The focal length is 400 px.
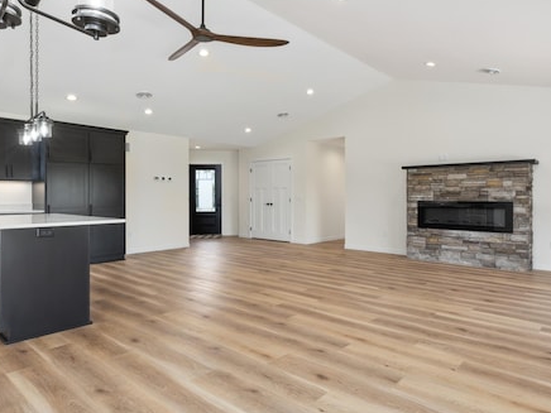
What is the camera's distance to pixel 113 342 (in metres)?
3.30

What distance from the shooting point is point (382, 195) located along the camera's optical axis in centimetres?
785

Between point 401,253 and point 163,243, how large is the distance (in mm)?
4922

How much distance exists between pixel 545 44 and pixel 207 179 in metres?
8.94

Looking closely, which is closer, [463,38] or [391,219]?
[463,38]

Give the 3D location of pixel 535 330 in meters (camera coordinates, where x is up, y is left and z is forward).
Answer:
(-1.07, -2.25, 3.28)

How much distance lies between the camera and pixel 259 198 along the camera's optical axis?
1044cm

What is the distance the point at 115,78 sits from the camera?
575 cm

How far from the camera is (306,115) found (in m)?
8.72

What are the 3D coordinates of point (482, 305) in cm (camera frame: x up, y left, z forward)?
(-104, -219, 406)

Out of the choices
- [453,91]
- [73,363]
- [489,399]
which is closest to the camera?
[489,399]

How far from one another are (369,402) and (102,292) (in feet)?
12.3

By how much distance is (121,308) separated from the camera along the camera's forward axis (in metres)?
4.26

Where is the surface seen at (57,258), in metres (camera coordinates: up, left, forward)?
(-0.45, 1.88, 3.62)

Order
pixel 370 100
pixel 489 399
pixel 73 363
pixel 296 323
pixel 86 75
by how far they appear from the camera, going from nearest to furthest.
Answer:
pixel 489 399
pixel 73 363
pixel 296 323
pixel 86 75
pixel 370 100

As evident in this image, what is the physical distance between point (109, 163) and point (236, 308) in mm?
4551

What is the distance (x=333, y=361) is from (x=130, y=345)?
159 centimetres

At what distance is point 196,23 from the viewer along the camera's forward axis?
4677 mm

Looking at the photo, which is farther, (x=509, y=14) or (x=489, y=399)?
(x=509, y=14)

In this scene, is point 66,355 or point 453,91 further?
point 453,91

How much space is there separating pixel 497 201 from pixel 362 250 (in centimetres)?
293

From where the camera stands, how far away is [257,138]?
970 centimetres

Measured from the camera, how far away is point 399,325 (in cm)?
350
